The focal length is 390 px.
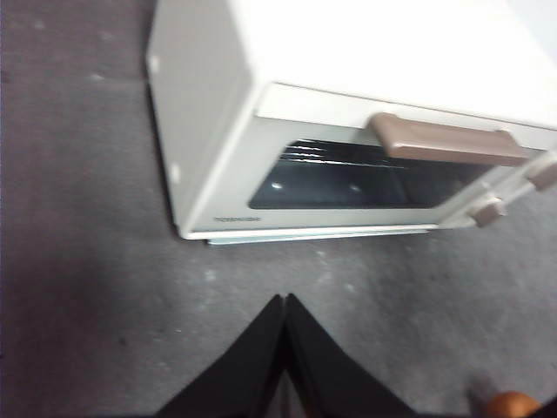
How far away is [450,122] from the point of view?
26.6 cm

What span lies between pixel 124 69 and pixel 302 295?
31.0 cm

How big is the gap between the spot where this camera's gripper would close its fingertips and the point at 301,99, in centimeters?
12.6

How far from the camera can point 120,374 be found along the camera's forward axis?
0.916ft

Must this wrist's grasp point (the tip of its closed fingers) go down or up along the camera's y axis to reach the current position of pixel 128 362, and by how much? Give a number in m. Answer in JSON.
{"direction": "down", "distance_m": 0.080}

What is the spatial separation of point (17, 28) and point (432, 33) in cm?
40.1

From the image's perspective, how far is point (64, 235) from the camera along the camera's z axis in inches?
12.33

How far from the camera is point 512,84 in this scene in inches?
12.37

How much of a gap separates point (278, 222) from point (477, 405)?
277 mm

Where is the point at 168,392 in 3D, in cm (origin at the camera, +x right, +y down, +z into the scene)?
(-8.4, 13.2, 28.6)

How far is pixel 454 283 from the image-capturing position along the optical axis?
0.484 meters

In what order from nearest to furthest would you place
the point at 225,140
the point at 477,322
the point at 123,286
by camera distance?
the point at 225,140 < the point at 123,286 < the point at 477,322

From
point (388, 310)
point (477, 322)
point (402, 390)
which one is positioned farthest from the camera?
point (477, 322)

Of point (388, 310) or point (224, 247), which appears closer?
point (224, 247)

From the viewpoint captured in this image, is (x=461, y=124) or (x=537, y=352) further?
(x=537, y=352)

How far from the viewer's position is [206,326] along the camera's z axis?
32.4 cm

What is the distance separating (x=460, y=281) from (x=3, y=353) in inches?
18.25

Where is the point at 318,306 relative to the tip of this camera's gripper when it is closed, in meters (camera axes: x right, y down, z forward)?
(0.032, 0.064, 0.258)

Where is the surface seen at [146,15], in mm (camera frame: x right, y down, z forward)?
(-175, -245, 502)

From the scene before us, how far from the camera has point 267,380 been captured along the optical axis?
0.089m

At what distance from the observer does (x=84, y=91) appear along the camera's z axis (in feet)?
1.299

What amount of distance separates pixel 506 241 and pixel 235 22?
20.73 inches

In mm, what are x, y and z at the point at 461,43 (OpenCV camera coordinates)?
(139, -131, 314)

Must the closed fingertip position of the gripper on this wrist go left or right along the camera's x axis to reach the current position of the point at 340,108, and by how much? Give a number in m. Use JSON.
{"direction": "right", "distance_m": 0.031}

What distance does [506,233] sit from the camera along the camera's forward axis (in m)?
0.590

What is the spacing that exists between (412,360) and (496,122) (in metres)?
0.241

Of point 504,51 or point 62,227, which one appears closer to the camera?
point 62,227
